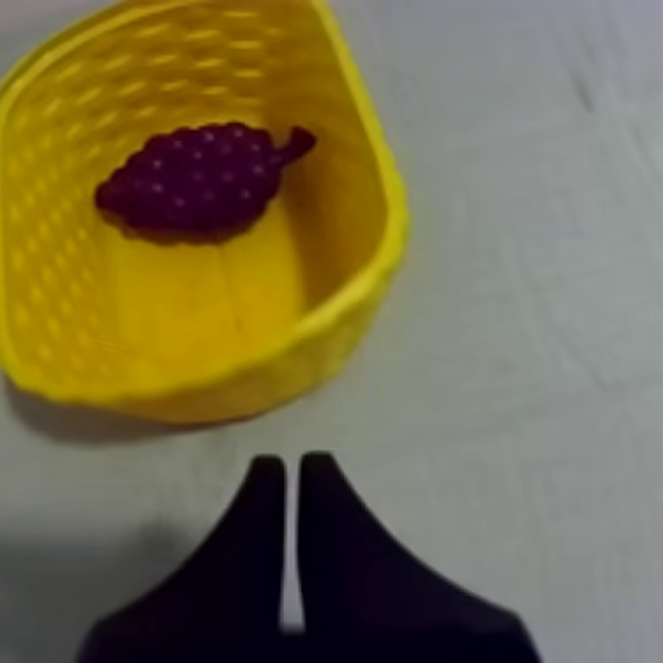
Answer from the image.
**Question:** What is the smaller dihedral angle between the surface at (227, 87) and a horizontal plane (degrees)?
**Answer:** roughly 81 deg

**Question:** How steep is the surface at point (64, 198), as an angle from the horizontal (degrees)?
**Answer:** roughly 77 deg

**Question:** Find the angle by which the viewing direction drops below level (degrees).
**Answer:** roughly 67 deg

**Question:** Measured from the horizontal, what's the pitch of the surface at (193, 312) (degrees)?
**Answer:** roughly 0 deg

